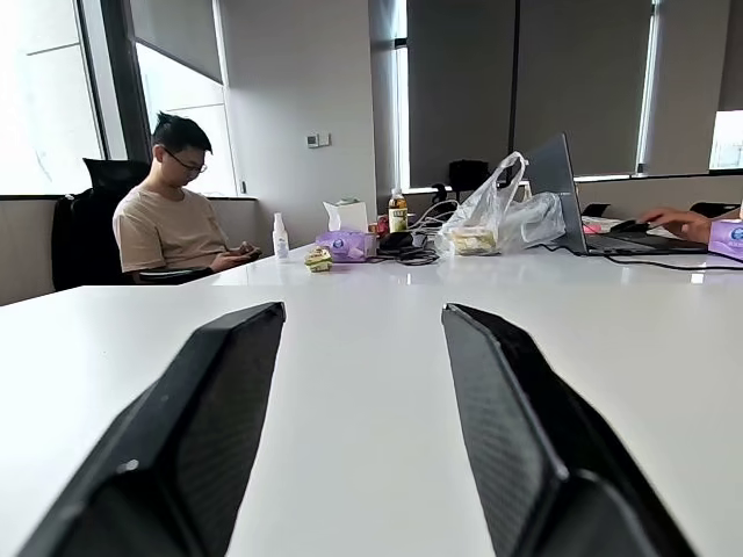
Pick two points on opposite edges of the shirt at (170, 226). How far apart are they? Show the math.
Physical span ≈ 40.4 cm
Endpoints: (114, 230), (217, 223)
Span in pixels = √((217 − 114)² + (230 − 223)²) = 103 px
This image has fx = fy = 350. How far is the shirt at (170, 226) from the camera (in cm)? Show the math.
Depth = focal length × physical span ÷ span in pixels = 350 × 40.4 ÷ 103 = 137.3 cm
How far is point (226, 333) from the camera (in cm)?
7.1
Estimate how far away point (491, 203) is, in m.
0.779
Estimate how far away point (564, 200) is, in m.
0.739
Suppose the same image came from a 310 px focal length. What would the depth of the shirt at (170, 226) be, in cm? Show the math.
Depth = focal length × physical span ÷ span in pixels = 310 × 40.4 ÷ 103 = 121.6 cm
